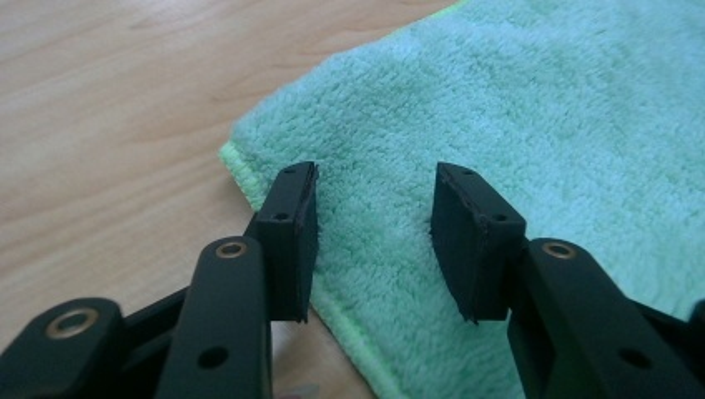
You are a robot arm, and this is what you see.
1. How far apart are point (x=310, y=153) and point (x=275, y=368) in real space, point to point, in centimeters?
Roughly 5.9 cm
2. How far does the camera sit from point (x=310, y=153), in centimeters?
Roughly 10.6 cm
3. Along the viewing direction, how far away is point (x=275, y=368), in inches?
Roughly 3.6 in
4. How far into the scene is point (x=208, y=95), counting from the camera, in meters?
Roughly 0.132 m
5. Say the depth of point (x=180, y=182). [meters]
Roughly 0.116 m
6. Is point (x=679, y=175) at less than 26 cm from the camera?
Yes
